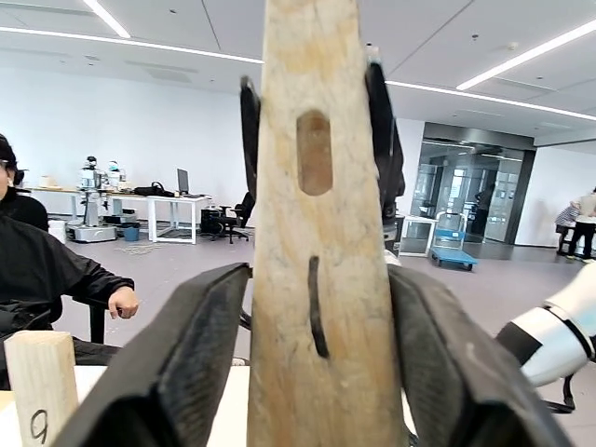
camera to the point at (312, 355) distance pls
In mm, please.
It's about 77 mm away.

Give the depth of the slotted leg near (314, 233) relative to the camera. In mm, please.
I'd estimate 83 mm.

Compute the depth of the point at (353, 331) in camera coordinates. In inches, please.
3.0 in.

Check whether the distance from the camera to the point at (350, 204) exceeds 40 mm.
Yes.

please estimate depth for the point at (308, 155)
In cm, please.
Approximately 9.3 cm.

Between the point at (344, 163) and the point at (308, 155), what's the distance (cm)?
Approximately 1.3 cm.

